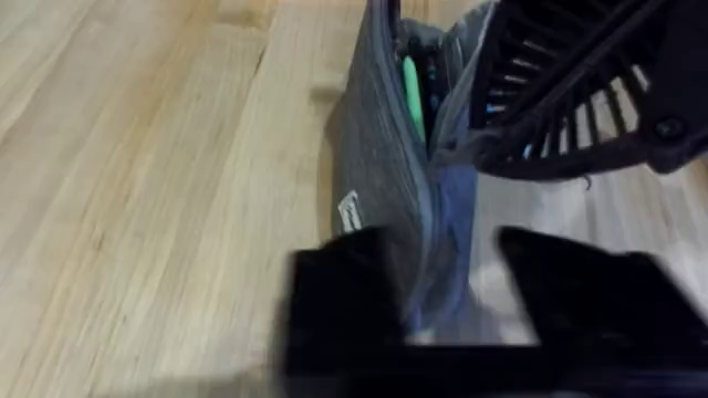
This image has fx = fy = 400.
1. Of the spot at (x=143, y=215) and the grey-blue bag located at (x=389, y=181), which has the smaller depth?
The grey-blue bag located at (x=389, y=181)
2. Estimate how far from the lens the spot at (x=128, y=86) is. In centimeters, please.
29.1 centimeters
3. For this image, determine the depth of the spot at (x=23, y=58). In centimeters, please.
28.7 centimeters
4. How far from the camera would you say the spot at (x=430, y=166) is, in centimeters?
20.3 centimeters
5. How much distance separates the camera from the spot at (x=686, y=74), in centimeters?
11.0 centimeters
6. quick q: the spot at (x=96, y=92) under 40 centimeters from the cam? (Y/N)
Y
